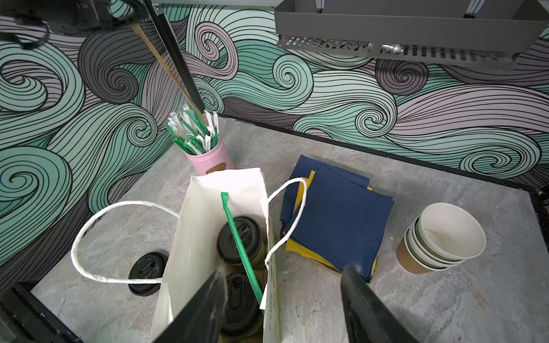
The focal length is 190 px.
Prompt: Where in the image do you see the white paper bag, and how far from the camera (in millimetres)? Answer 'None' if you can't see it.
Response: [202, 213], 317 millimetres

